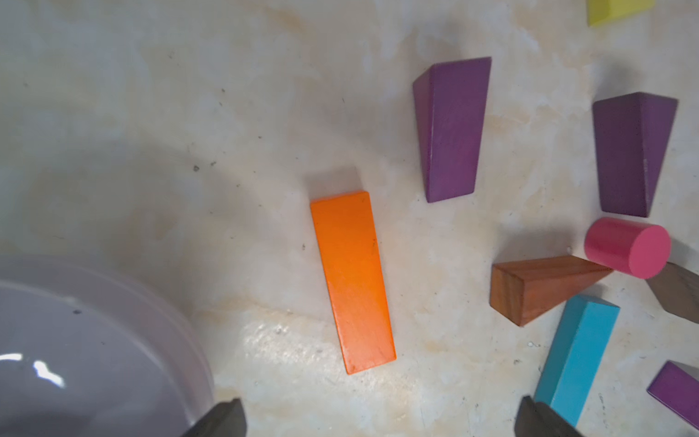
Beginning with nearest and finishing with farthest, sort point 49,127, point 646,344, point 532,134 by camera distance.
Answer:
point 49,127 < point 532,134 < point 646,344

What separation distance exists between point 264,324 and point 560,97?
204 mm

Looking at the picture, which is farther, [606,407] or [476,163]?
[606,407]

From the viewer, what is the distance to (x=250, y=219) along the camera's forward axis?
0.157 meters

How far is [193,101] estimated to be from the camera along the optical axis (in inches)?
5.76

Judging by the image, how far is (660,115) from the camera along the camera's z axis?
15.2 cm

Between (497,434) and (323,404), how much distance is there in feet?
0.420

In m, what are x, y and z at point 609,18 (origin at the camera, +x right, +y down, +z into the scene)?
(0.136, -0.098, 0.157)

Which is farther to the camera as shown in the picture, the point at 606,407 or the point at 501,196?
the point at 606,407

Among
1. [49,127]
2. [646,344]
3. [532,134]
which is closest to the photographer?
[49,127]

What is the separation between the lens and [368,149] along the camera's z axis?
161mm

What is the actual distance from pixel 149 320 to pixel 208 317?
6.1cm

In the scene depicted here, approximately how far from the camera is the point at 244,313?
0.163 metres

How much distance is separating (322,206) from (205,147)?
5.9 cm

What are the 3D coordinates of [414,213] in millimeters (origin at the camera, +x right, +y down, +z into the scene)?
(37, -2, 170)

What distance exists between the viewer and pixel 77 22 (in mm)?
137

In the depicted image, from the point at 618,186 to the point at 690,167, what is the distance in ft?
0.248

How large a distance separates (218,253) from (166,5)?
4.01 inches

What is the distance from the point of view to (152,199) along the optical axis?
150 mm

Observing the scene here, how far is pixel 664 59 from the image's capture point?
179 mm

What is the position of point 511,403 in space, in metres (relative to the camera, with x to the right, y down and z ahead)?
(0.113, 0.121, 0.201)

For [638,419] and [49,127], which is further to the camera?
[638,419]

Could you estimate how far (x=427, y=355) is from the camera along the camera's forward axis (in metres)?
0.185
